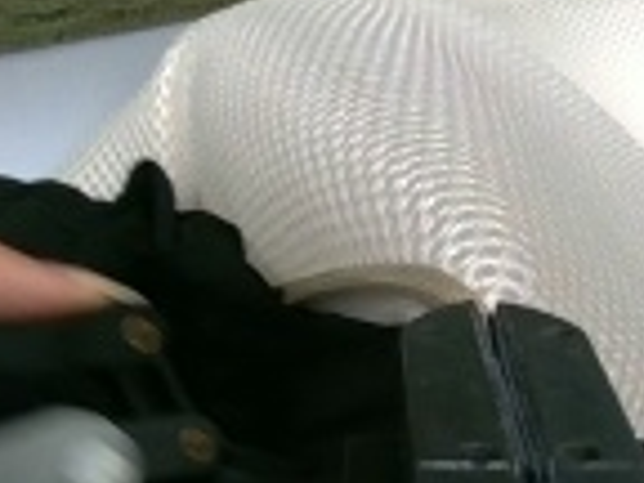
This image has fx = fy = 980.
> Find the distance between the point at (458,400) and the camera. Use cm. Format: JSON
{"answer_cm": 9.0}
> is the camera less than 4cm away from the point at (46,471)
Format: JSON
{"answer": false}
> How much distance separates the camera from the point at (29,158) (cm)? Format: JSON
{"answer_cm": 32.3}
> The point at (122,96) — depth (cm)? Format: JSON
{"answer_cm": 34.2}
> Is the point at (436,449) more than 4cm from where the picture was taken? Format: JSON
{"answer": true}
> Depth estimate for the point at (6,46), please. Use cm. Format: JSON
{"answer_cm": 33.5}
